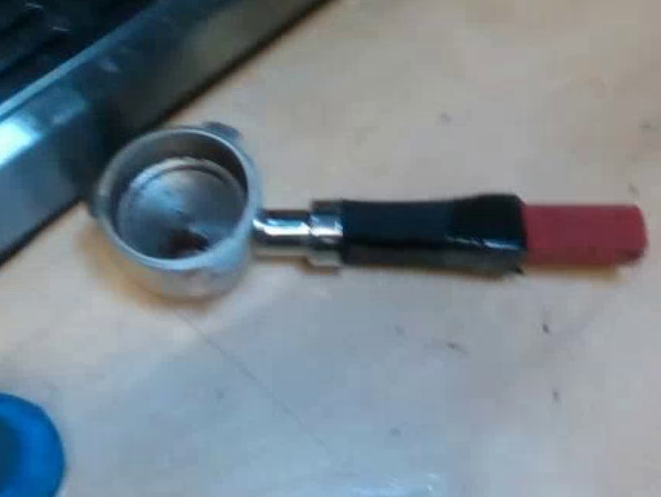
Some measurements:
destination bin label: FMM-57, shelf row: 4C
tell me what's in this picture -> a metal portafilter with a black and red handle lies on a pale surface, with part of something metallic at the top left and something round and blue at the bottom left.
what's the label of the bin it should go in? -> the bin label is FMM-57.
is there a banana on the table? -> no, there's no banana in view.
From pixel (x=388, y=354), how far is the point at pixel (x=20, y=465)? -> About 13.6 cm.
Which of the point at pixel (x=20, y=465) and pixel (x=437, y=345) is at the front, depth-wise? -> The point at pixel (x=20, y=465).
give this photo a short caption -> portafilter resting on a light countertop
